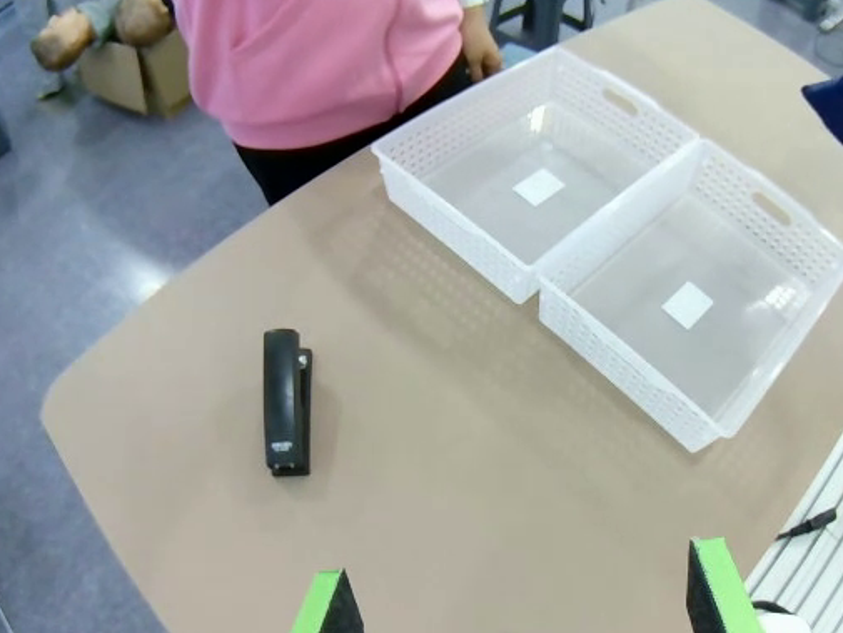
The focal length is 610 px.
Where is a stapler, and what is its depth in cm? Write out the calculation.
Position in the image: (284, 401)
Edges: (287, 329), (287, 475)
Size in the image = 475 - 329 = 146 px
True size ≈ 12.0 cm
Depth = focal length × true size / size in the image = 610 × 12.0 / 146 = 50.1 cm
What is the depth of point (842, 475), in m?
0.670
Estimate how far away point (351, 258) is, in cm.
58.9
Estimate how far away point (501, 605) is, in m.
0.462
